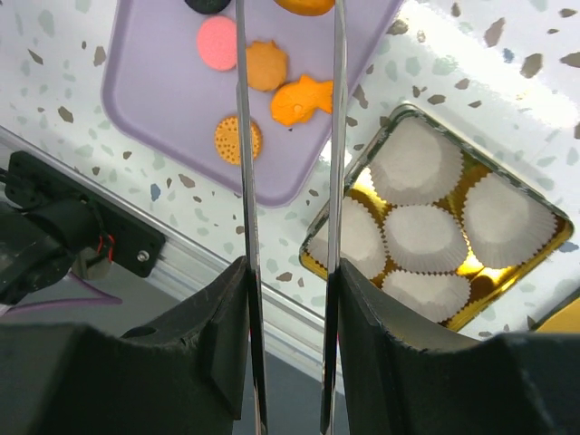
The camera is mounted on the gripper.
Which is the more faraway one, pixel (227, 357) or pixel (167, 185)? pixel (167, 185)
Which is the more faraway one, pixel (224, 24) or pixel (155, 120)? pixel (155, 120)
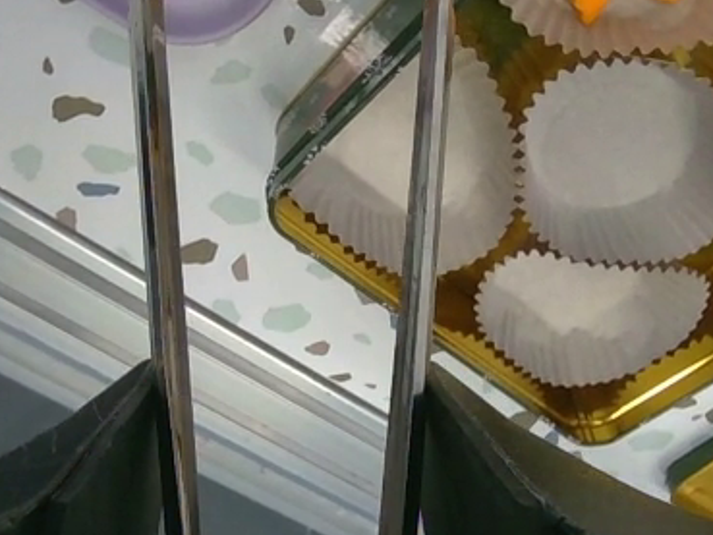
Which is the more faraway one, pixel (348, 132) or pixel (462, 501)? pixel (348, 132)
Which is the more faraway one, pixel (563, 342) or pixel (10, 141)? pixel (563, 342)
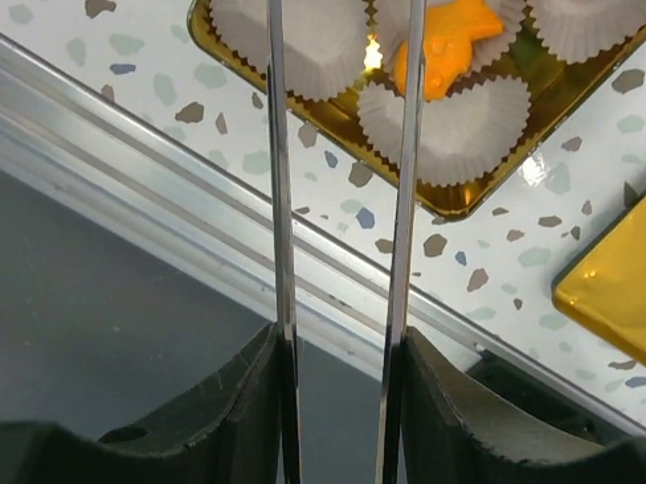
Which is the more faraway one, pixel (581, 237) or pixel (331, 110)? pixel (581, 237)
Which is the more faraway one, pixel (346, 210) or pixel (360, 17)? pixel (346, 210)
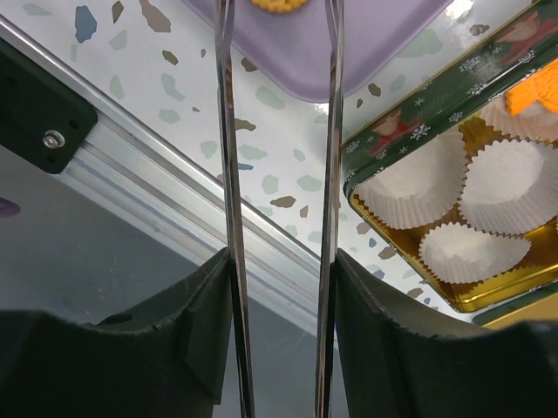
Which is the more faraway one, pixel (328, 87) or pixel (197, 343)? pixel (328, 87)
